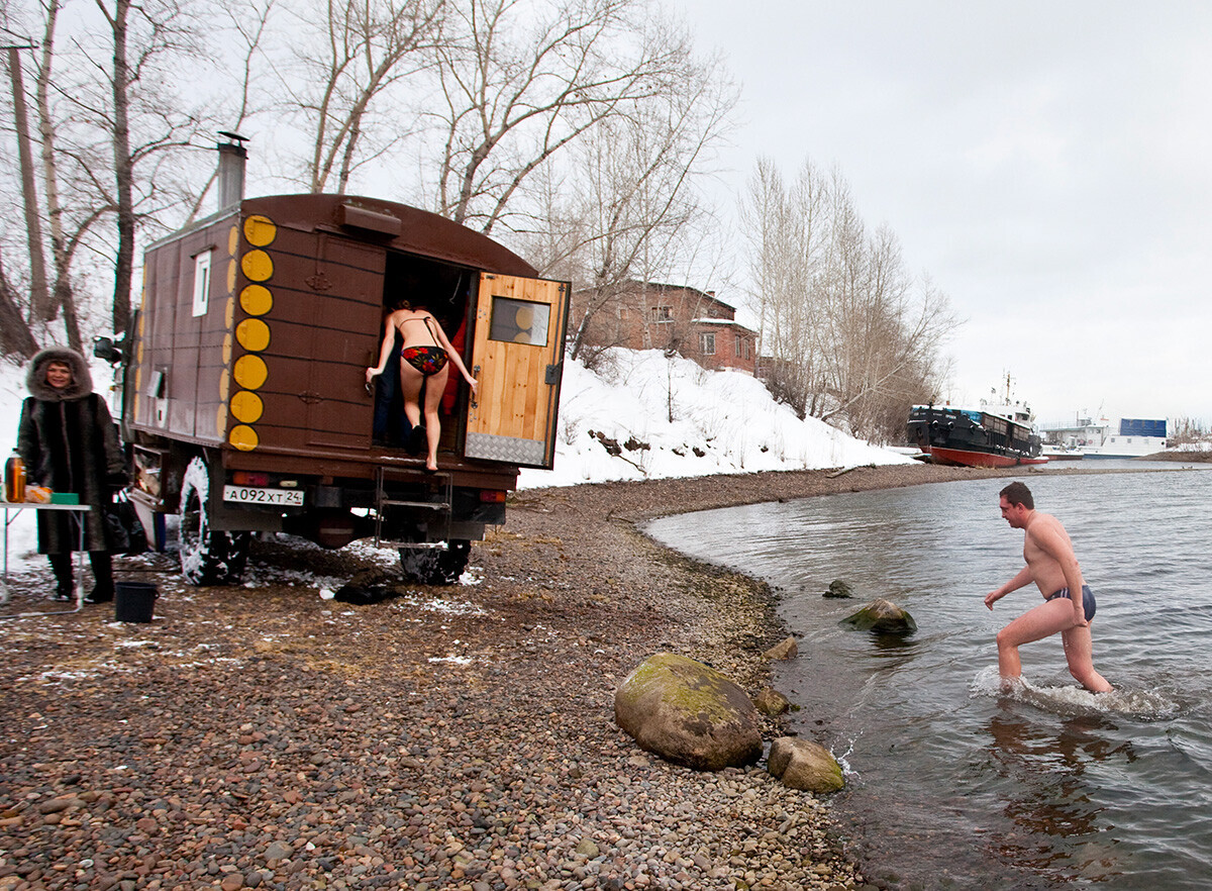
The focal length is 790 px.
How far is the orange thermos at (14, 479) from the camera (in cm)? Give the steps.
Edge pixels: (15, 455), (14, 502)
Actual size across the view ≈ 36.6 cm
Size in the image = sqrt((15 - 14)^2 + (502 - 455)^2) = 47 px
Depth = focal length * actual size / size in the image = 790 * 36.6 / 47 = 615.2 cm
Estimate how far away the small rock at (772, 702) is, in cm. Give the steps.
Edge pixels: (759, 692), (783, 712)
Actual size across the view ≈ 24.6 cm
Size in the image = sqrt((783 - 759)^2 + (712 - 692)^2) = 31 px
Depth = focal length * actual size / size in the image = 790 * 24.6 / 31 = 626.9 cm
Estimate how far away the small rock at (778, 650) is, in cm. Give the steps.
Edge pixels: (765, 658), (795, 638)
Actual size across the view ≈ 35.9 cm
Size in the image = sqrt((795 - 765)^2 + (658 - 638)^2) = 36 px
Depth = focal length * actual size / size in the image = 790 * 35.9 / 36 = 787.8 cm
